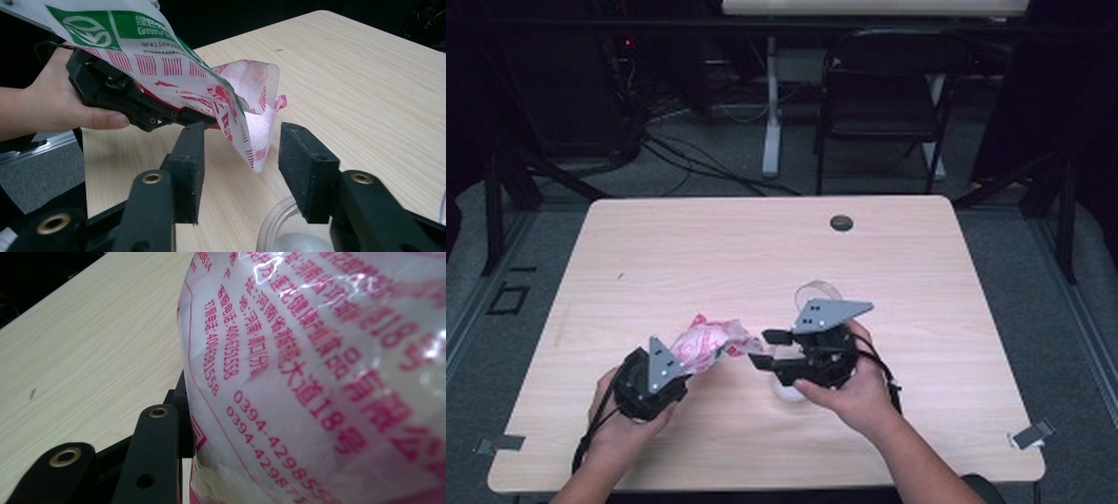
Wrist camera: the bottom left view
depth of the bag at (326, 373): 0.052 meters
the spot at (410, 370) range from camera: 0.044 meters
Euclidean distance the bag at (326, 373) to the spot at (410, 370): 0.015 meters
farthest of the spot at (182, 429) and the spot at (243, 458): the spot at (182, 429)
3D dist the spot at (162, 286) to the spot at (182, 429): 0.253 meters
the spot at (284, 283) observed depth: 0.067 meters
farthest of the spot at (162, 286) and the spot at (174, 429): the spot at (162, 286)
